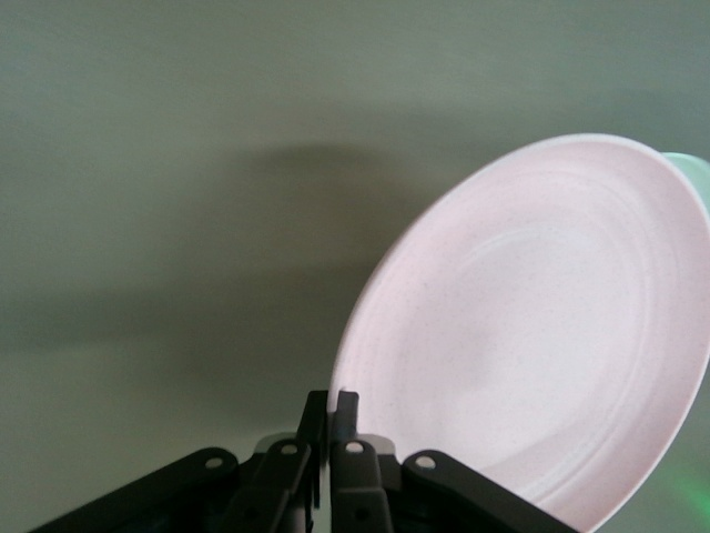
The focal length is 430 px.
- Range to point (191, 459) (millimeters)? Reply in plain English.
- It's 112mm away.
- Range to point (503, 41) (millimeters)? Reply in plain English.
- It's 260mm away.
- Range to point (417, 24) (millimeters)? Reply in plain English.
- It's 243mm away.
- Range to point (617, 443) (millimeters)? Reply in plain English.
- It's 211mm away.
- Range to point (229, 201) (millimeters)? Reply in plain English.
- It's 248mm away.
- Range to point (97, 494) (millimeters)? Reply in plain English.
- It's 290mm away.
